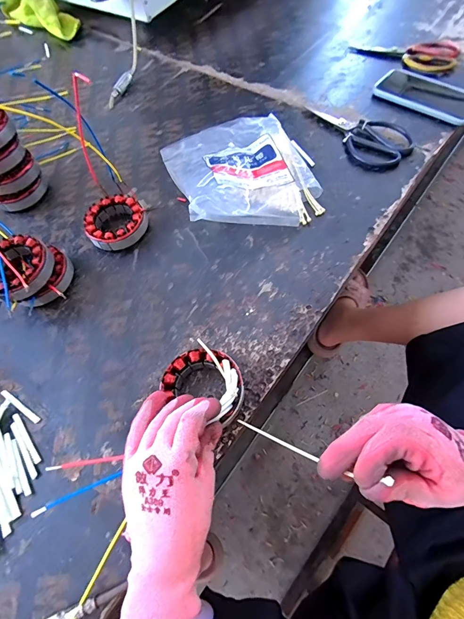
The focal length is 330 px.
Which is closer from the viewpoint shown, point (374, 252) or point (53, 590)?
point (53, 590)

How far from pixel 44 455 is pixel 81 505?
0.069m

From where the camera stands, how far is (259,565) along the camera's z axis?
29.70 inches

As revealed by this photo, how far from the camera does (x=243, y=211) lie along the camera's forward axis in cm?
42.3

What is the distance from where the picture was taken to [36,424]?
36.7 cm

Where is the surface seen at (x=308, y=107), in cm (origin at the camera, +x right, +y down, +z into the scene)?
(13.6, -35.8, 57.9)

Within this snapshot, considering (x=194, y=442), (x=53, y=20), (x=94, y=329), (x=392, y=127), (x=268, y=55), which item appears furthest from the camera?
(x=53, y=20)

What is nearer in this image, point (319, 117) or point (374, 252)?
point (319, 117)

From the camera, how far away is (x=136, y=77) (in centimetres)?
67.6

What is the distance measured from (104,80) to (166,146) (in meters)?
0.258

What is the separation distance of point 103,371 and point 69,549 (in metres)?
0.175

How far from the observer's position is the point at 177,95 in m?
0.633

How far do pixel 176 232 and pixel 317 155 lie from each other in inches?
10.20

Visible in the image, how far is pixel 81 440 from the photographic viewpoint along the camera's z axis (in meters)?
0.356

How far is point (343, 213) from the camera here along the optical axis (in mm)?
467

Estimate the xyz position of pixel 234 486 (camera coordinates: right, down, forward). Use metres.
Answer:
(0.007, 0.444, 0.822)

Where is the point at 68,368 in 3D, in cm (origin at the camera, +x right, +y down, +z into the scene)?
(-19.9, 7.2, 39.8)

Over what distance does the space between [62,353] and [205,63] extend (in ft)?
2.112

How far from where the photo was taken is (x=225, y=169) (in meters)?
0.483

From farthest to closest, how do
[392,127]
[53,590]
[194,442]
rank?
[392,127] > [53,590] > [194,442]

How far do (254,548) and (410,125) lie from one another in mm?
923

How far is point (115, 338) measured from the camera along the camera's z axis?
40.9cm

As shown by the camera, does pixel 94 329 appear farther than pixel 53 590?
Yes
